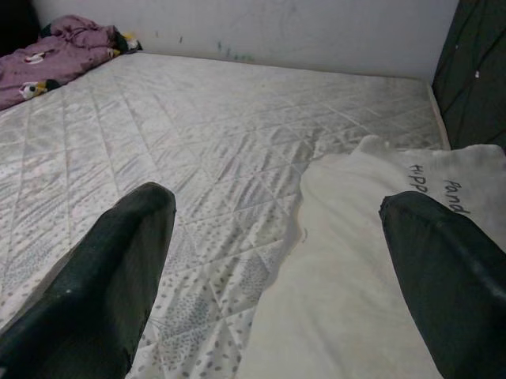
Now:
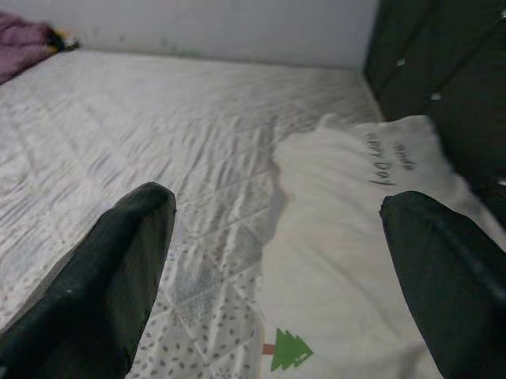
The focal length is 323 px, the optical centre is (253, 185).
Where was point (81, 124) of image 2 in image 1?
[122, 126]
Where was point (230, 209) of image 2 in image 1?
[246, 234]
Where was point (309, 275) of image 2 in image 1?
[296, 349]
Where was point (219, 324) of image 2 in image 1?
[202, 374]
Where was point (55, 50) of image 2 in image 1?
[119, 52]
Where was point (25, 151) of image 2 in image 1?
[65, 151]
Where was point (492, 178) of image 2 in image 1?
out of view
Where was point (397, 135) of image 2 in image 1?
[452, 170]
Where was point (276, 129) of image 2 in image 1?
[317, 145]
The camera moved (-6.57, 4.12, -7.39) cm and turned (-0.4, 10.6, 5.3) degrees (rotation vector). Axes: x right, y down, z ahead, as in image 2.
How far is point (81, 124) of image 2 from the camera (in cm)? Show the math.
Same point in image 1: (122, 126)
Lens distortion: small
Without the rotation = (122, 126) rotated by (0.4, -10.6, -5.3) degrees = (40, 134)
Disparity in x = 40 - 81 = -41 px
Pixels from centre = 40 - 253 = -213 px
Depth = (focal length * move right - pixels from centre * move ahead) / disparity = (323 * (-6.57) - (-213) * (-7.39)) / (-41) = (-2122.11 - 1574.07) / (-41) = -3696.18 / (-41) = 90.2 cm
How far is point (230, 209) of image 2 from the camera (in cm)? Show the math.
Same point in image 1: (246, 234)
Lens distortion: small
Without the rotation = (246, 234) rotated by (0.4, -10.6, -5.3) degrees = (190, 236)
Disparity in x = 190 - 230 = -40 px
Pixels from centre = 190 - 253 = -63 px
Depth = (focal length * move right - pixels from centre * move ahead) / disparity = (323 * (-6.57) - (-63) * (-7.39)) / (-40) = (-2122.11 - 465.57) / (-40) = -2587.68 / (-40) = 64.7 cm
